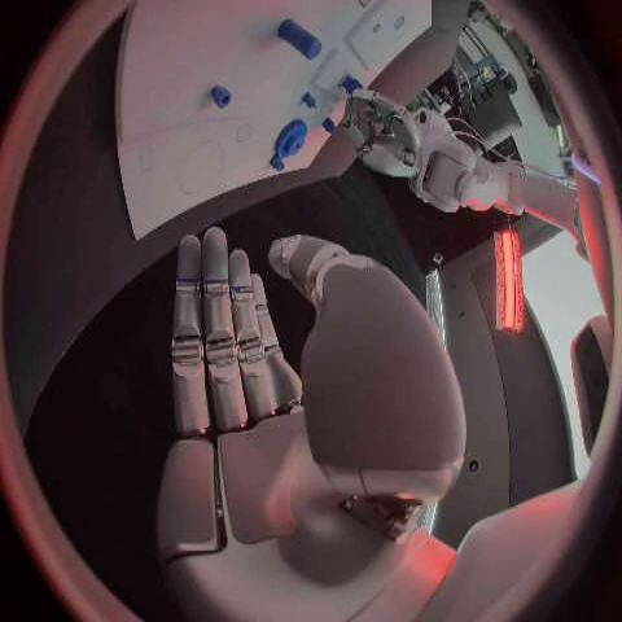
the depth at point (209, 198)?
Answer: around 214 mm
the depth at point (193, 172)?
Answer: around 149 mm
the depth at point (217, 205)?
Answer: around 243 mm
the depth at point (236, 153)?
Answer: around 180 mm
